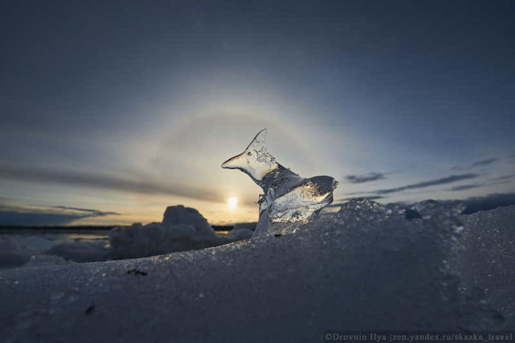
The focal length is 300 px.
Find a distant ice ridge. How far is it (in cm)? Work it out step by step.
Location: (169, 235)
Edges: (109, 241), (250, 230)
Span in pixels = √((250 − 109)² + (241 − 230)²) = 141 px
True span ≈ 150.0 cm
Distance from the camera = focal length × true span / span in pixels = 300 × 150.0 / 141 = 319.1 cm
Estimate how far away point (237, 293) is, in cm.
63.6
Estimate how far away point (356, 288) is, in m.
0.628
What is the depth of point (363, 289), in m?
0.627
